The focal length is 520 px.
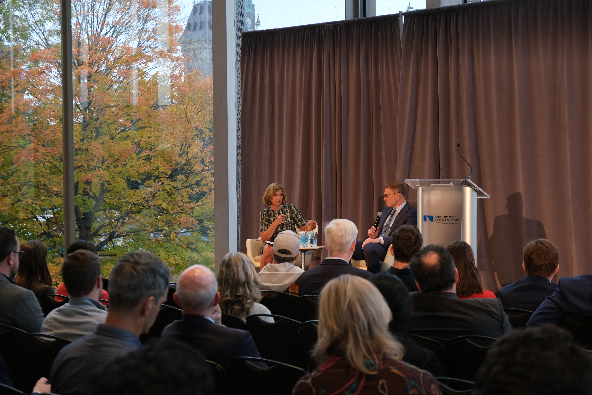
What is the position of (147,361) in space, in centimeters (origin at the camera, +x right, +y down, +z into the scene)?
(-23, 26, 80)

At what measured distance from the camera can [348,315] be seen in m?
1.44

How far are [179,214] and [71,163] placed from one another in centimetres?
175

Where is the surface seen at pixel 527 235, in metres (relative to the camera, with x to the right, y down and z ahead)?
(2.62, 0.43, 5.85)

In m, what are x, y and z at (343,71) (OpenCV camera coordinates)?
(0.63, -1.65, 6.76)

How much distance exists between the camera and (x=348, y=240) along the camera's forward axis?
3660 millimetres

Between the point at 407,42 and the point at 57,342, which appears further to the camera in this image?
the point at 407,42

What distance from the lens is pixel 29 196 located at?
25.3ft

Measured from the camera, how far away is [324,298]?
4.98 ft

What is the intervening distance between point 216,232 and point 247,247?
1.06 meters

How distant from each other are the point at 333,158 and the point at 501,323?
4.62 meters

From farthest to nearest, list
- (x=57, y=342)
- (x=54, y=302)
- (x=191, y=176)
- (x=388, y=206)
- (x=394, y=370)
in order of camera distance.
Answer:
1. (x=191, y=176)
2. (x=388, y=206)
3. (x=54, y=302)
4. (x=57, y=342)
5. (x=394, y=370)

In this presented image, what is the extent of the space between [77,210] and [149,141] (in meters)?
1.54

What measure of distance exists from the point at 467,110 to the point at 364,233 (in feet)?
6.47

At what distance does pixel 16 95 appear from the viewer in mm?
7594

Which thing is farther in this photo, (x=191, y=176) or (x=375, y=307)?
(x=191, y=176)

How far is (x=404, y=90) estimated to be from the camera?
6.39 m

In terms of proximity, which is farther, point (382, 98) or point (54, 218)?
point (54, 218)

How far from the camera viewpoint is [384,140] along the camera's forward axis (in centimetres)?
655

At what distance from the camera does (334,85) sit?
271 inches

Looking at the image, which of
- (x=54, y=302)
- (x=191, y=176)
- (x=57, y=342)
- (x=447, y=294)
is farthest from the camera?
(x=191, y=176)

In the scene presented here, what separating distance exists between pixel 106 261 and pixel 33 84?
2.82 metres

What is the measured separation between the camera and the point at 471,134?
6055 millimetres
